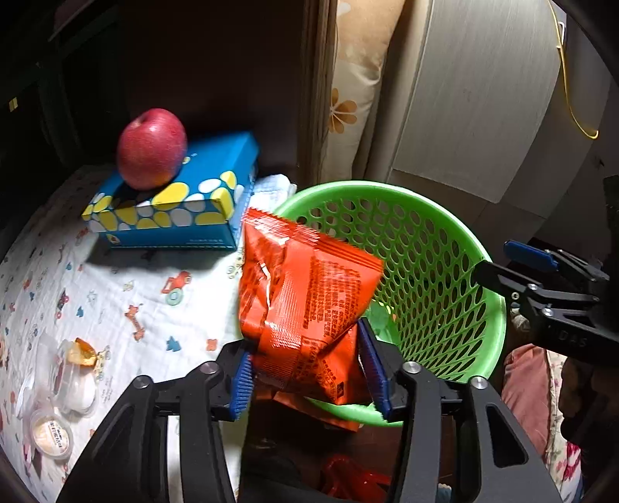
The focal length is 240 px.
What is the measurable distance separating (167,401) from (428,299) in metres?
0.354

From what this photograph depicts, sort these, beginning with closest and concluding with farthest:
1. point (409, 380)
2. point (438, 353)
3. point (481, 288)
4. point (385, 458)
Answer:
point (409, 380) < point (481, 288) < point (438, 353) < point (385, 458)

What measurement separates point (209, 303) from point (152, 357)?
0.087 meters

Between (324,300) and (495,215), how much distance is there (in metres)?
0.790

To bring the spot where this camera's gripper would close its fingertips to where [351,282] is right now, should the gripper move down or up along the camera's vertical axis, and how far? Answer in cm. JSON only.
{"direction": "up", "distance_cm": 2.6}

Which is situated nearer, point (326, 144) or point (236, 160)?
point (236, 160)

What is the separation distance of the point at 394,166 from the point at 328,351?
1.866 feet

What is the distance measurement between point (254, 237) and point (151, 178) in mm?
171

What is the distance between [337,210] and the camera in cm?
29.3

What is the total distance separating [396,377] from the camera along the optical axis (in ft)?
0.236

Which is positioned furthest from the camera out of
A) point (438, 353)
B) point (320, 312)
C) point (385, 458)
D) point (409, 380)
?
point (385, 458)

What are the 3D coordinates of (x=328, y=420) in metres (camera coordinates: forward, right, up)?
(0.393, 0.039, -0.307)

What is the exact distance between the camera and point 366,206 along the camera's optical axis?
0.984 feet

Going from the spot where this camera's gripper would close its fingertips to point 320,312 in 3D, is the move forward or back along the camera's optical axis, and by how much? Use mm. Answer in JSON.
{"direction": "back", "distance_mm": 32}

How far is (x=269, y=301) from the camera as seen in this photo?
9.6 cm

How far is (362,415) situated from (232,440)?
114 millimetres

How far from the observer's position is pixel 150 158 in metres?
0.176

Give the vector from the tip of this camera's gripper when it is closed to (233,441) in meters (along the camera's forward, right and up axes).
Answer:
(0.022, -0.064, -0.116)

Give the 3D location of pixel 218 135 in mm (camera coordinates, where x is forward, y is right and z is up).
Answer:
(276, -124, 175)

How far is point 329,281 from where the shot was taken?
0.358ft

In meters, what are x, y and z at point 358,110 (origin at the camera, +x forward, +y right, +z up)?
(0.504, 0.124, 0.384)

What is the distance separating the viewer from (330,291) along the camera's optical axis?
0.349 feet

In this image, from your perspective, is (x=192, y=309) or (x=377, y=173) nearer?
(x=192, y=309)

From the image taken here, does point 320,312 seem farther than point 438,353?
No

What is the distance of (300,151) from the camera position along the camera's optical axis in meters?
0.321

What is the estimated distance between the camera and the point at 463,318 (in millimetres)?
242

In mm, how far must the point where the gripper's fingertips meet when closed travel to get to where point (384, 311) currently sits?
324
